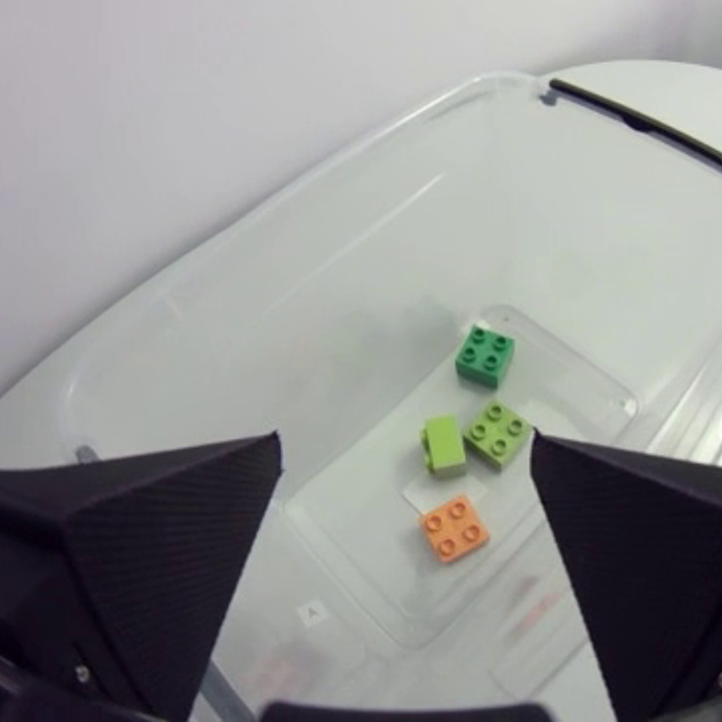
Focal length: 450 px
How wide is one of the green bricks, so I know how far to open the claw in centimetres?
Answer:
3.7 cm.
Depth of the orange brick from the viewer in centimetres?
Answer:
24.4 cm.
